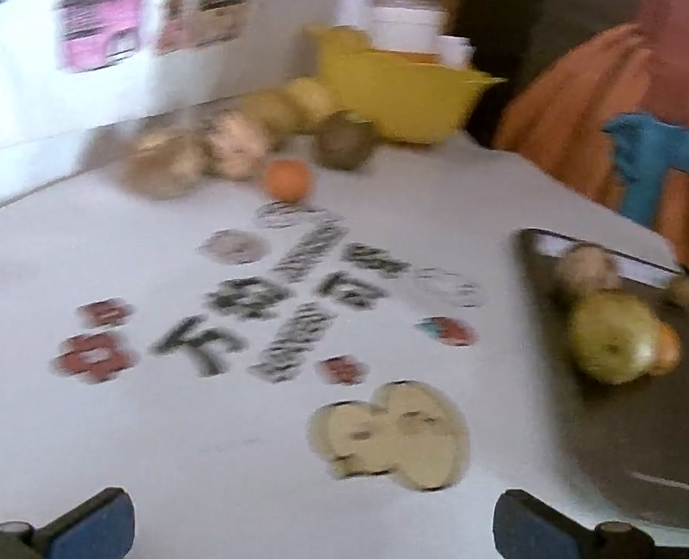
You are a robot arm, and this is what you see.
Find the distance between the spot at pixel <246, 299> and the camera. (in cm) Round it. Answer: Around 28 cm.
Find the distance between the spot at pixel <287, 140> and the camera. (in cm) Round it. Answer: Around 48 cm.
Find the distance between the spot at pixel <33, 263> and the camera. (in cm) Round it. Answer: Around 25 cm.
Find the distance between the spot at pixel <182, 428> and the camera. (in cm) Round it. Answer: Around 19 cm.
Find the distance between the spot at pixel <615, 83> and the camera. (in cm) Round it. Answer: Around 81 cm.
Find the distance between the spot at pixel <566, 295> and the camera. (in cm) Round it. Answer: Around 36 cm.
